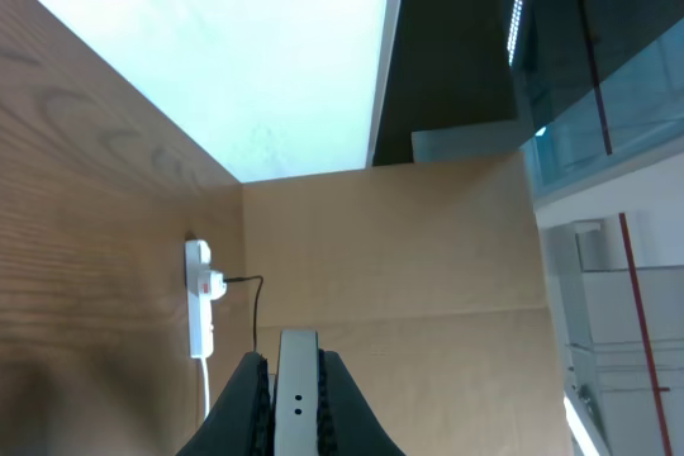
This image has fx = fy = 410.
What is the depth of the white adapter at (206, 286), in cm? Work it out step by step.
Real size ≈ 20.5 cm
Edges: (204, 240), (210, 354)
Size in the image = √((210 − 204)² + (354 − 240)²) = 114 px
Depth = focal length × real size ÷ size in the image = 410 × 20.5 ÷ 114 = 73.7 cm
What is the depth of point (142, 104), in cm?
61.8
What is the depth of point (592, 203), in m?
2.16
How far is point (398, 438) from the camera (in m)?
1.00
